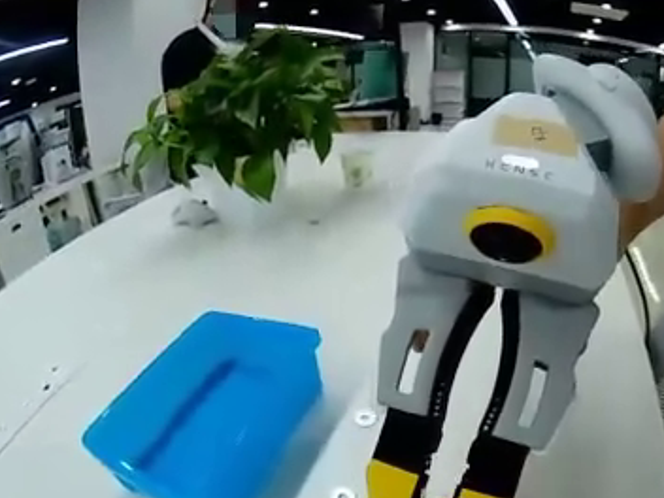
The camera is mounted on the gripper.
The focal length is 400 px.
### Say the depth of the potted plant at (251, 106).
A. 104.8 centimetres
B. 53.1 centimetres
B.

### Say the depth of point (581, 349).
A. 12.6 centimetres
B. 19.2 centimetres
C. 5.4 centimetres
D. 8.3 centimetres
A.

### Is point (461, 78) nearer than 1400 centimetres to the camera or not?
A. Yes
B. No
A.

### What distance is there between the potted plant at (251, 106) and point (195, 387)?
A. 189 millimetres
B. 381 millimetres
B.

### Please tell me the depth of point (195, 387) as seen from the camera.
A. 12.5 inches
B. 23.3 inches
A.

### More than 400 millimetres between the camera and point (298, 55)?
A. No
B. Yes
B.

